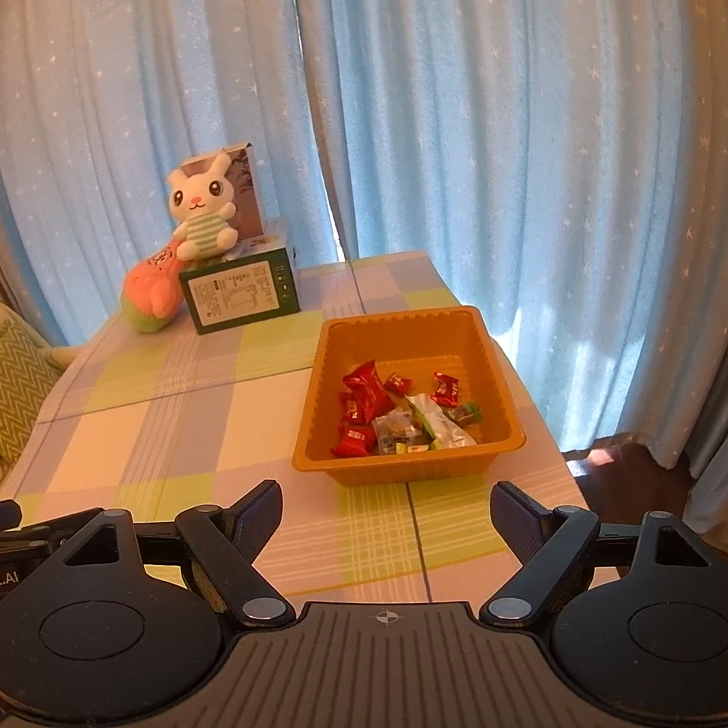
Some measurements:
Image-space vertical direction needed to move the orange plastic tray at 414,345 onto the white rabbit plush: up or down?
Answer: Up
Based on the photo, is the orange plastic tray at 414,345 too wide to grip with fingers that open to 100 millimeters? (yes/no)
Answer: Yes
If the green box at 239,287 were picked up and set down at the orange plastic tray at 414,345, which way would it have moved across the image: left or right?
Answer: Right
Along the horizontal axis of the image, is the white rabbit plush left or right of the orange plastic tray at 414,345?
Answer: Left
